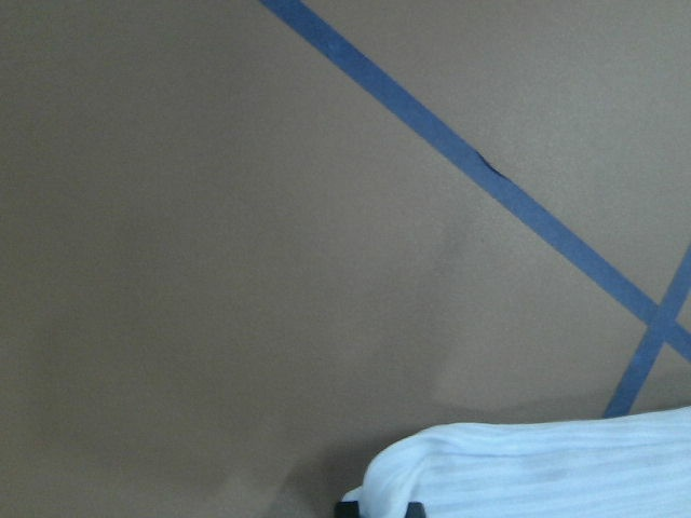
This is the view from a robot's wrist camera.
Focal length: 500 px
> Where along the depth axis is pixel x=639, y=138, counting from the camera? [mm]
203 mm
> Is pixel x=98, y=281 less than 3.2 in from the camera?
No
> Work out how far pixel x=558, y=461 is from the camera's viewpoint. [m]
0.181 m
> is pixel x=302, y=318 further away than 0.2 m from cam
No
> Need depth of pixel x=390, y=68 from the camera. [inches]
6.9 in
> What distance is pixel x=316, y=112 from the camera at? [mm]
168 mm
